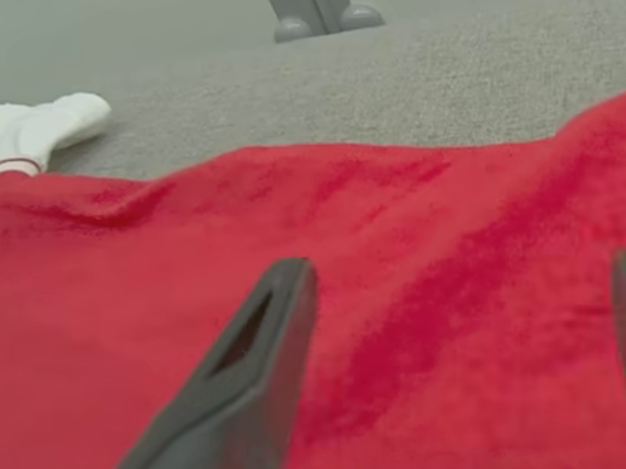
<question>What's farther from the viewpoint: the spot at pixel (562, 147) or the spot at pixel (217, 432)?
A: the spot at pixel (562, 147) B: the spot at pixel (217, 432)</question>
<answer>A</answer>
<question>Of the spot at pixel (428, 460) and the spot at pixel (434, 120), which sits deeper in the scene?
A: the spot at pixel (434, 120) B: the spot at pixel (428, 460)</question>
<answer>A</answer>
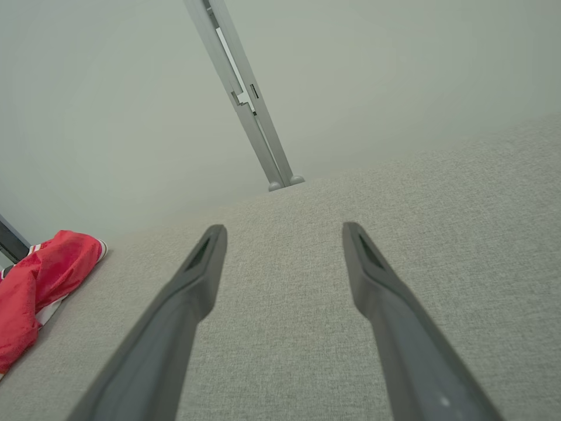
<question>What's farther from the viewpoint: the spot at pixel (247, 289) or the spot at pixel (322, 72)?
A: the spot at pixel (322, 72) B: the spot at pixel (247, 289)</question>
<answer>A</answer>
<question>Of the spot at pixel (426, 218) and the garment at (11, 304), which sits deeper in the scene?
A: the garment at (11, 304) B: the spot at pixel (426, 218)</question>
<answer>A</answer>
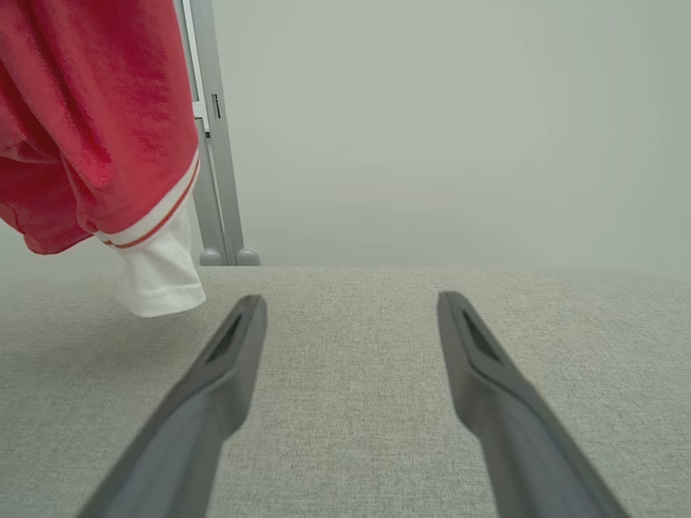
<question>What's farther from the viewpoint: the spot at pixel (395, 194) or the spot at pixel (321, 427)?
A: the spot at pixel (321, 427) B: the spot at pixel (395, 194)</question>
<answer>B</answer>
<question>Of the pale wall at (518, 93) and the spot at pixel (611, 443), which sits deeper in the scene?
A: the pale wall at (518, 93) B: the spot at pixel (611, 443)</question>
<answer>A</answer>
